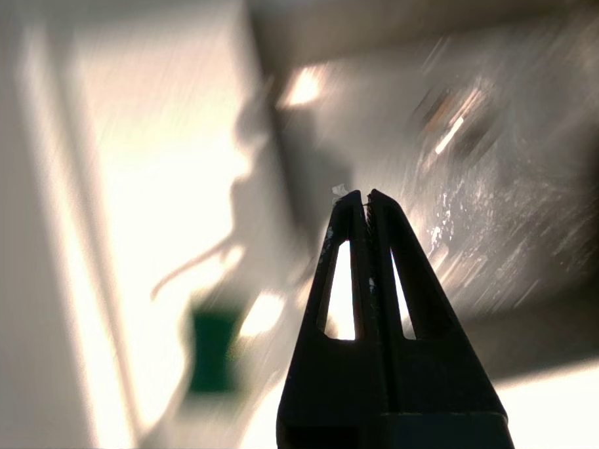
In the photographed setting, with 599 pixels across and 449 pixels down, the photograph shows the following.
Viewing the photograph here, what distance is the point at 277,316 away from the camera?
403 millimetres

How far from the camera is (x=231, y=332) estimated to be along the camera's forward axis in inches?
15.86

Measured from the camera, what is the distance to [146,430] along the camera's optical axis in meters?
0.386

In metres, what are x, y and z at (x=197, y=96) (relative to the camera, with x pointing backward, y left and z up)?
(-0.416, 0.096, 0.123)

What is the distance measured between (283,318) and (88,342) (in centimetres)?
16.2

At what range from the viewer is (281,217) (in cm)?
41.0

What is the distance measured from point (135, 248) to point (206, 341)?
10.9cm

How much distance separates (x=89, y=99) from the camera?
0.413m

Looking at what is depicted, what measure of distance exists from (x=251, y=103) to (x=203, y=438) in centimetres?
31.6

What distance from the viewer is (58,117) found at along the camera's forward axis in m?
0.374

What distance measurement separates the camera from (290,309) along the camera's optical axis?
403mm

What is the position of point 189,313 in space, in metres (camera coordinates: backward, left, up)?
(-0.404, 0.101, -0.082)

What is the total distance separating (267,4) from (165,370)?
14.38 inches

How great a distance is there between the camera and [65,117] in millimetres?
386

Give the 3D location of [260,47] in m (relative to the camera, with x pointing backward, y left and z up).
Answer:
(-0.429, 0.038, 0.176)

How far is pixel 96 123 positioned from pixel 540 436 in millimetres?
507

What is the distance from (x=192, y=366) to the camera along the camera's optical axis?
0.401m

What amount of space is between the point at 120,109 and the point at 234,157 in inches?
4.54
